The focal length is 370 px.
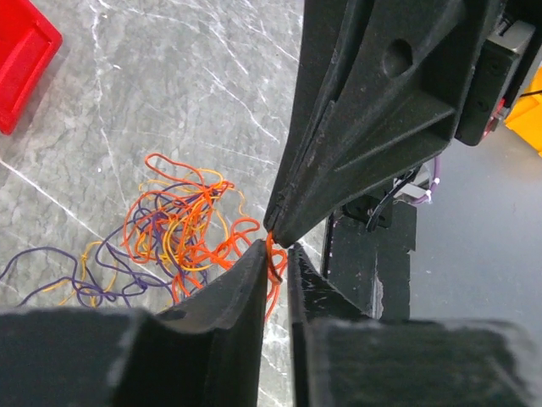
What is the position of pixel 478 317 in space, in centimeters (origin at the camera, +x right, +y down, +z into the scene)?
(27.5, 15.1, 46.6)

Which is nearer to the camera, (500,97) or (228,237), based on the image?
(500,97)

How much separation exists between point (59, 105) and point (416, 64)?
1.262ft

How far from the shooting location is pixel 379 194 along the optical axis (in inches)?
18.33

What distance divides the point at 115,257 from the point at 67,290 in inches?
1.81

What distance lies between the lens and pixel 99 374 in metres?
0.031

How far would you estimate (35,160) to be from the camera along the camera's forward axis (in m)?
0.351

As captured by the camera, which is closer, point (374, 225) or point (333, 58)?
point (333, 58)

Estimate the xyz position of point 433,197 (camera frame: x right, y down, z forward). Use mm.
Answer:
(236, -9, 518)

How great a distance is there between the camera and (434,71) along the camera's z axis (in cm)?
11.6

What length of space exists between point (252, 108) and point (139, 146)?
0.149m

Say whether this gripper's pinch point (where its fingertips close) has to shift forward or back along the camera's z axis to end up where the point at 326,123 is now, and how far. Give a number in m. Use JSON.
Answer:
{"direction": "back", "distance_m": 0.037}

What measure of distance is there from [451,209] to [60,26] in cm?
54.7

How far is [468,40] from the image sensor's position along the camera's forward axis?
0.321 feet

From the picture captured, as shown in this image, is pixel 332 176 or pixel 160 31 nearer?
pixel 332 176

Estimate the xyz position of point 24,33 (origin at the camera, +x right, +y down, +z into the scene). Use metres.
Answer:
(-0.235, -0.162, 0.362)

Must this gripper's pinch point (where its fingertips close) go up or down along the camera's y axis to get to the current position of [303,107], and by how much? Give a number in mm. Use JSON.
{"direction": "up", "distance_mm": 50}

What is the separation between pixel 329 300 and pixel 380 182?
7.1 centimetres

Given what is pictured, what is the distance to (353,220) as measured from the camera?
1.487ft

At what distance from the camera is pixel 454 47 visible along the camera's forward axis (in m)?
0.103

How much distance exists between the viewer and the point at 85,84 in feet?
1.301

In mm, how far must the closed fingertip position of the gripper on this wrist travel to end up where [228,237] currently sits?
245

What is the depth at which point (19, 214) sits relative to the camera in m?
0.329

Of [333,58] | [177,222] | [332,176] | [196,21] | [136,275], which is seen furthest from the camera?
[196,21]

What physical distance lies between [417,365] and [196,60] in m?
0.483

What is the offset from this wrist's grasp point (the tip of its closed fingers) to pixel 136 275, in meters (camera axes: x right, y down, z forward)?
(-0.126, 0.048, 0.194)

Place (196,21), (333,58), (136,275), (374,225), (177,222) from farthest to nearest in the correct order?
(196,21) > (374,225) > (177,222) > (136,275) > (333,58)
